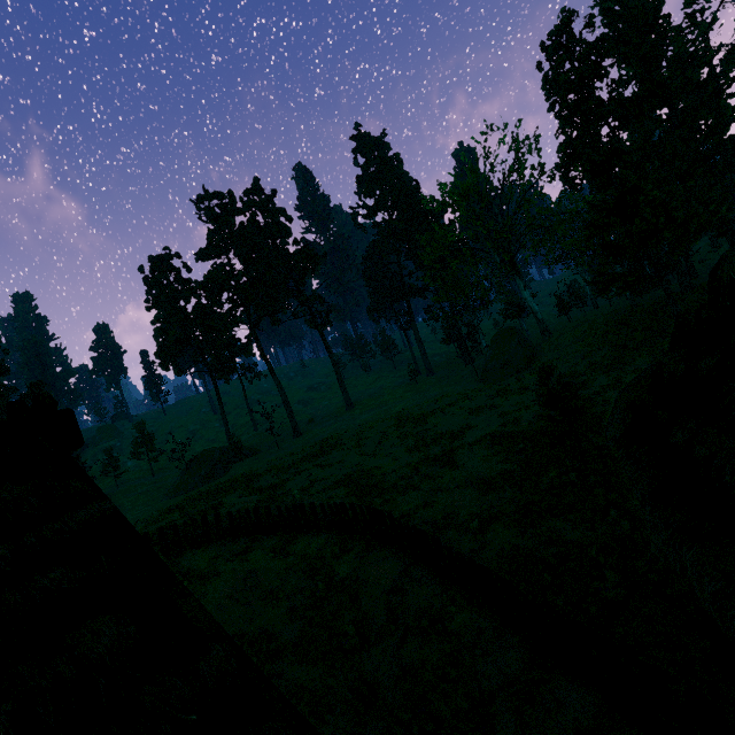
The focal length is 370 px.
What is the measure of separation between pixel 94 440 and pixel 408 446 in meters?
78.0

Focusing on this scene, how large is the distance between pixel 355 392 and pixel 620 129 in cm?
5149

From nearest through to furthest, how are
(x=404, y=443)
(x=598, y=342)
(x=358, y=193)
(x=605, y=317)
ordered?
(x=404, y=443)
(x=598, y=342)
(x=605, y=317)
(x=358, y=193)

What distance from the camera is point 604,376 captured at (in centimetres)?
2412

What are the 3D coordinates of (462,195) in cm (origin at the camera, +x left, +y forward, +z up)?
(-955, 3703, 1730)

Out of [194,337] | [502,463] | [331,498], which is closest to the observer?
[502,463]

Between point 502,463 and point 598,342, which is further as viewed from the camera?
point 598,342

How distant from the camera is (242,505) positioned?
19766 mm

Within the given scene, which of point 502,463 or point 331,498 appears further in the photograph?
point 331,498

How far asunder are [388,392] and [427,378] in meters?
7.18

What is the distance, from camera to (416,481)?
17.5m

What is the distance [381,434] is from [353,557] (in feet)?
61.4

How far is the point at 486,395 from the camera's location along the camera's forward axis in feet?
108

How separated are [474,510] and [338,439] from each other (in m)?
25.4

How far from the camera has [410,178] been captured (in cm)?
6156

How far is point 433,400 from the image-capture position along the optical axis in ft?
126

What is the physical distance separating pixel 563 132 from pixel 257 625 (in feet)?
126

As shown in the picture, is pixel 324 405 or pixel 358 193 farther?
pixel 324 405

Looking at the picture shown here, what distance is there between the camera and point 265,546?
15.5 m

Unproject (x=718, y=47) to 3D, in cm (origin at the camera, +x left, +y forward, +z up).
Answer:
(-3383, 3544, 3084)

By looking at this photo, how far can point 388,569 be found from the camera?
35.9 ft

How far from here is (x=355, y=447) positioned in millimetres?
29812

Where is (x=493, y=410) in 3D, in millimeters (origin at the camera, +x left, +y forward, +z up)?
(-9212, 26922, -3155)
